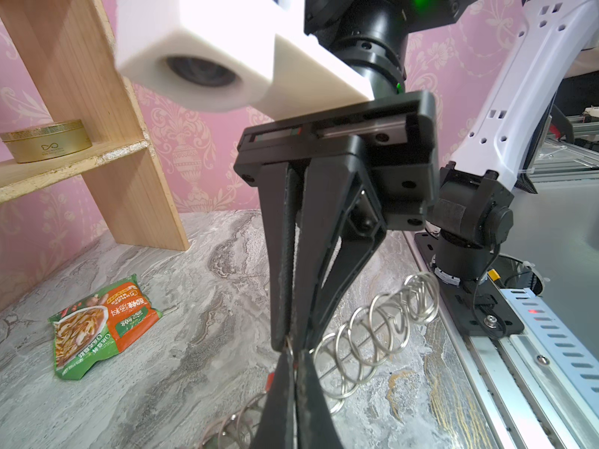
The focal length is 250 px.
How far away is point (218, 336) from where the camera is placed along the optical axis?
0.341 m

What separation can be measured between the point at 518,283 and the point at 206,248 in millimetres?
528

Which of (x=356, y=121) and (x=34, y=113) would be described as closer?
(x=356, y=121)

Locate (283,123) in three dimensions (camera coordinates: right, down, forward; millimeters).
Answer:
(-8, -48, 128)

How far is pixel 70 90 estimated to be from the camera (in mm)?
407

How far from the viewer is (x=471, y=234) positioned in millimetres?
290

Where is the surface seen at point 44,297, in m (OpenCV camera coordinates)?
(-0.455, 0.122, 0.446)

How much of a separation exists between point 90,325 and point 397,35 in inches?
18.78

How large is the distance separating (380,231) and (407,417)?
20.4 cm

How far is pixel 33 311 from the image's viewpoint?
1.376ft

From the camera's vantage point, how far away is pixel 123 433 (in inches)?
10.14

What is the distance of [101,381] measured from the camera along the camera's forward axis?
306mm

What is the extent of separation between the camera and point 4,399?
0.299 metres

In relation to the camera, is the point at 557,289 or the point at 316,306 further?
the point at 557,289

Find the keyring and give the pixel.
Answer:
(375, 334)

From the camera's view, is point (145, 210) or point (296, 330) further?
point (145, 210)

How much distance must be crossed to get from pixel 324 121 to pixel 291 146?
0.061 ft

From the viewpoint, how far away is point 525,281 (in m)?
0.363
